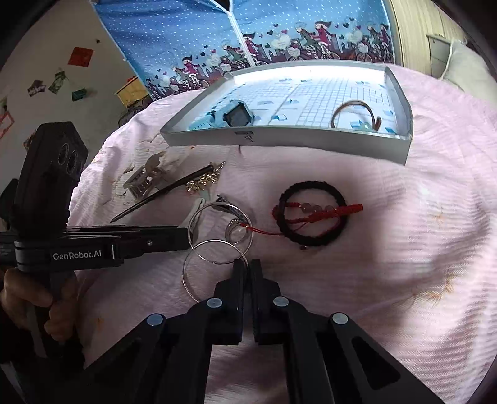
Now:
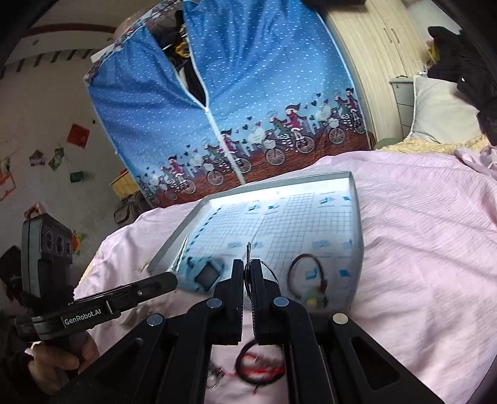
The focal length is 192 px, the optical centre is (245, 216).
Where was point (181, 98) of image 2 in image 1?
[202, 3]
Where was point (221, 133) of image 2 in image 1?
[243, 35]
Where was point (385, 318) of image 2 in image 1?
[439, 175]
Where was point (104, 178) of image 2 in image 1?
[109, 92]
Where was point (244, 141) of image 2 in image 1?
[268, 46]
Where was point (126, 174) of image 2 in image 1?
[134, 81]
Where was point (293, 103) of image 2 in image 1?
[324, 20]
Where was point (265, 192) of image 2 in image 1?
[297, 69]
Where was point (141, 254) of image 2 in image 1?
[152, 130]
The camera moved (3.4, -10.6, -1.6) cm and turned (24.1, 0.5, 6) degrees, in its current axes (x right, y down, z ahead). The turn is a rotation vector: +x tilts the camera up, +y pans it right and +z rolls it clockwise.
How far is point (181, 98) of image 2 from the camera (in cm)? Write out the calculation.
In image 1: (202, 3)
Lens distortion: too large to triangulate
Estimated depth ≈ 84.4 cm
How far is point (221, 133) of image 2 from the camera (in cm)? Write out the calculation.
In image 1: (243, 35)
Lens distortion: too large to triangulate
Estimated depth ≈ 91.9 cm
